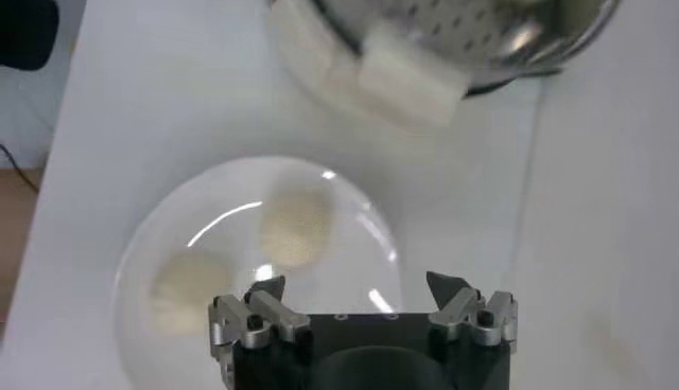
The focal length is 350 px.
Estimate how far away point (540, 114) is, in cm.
52.9
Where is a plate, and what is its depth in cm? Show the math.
Location: (204, 225)
Edge pixels: (115, 324), (374, 208)
Span in the image = sqrt((374 - 115)**2 + (324 - 208)**2) = 284 px
True span ~ 29.0 cm
Depth = focal length * true span / span in the image = 350 * 29.0 / 284 = 35.7 cm
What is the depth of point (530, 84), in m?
0.53
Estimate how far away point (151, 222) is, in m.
0.34
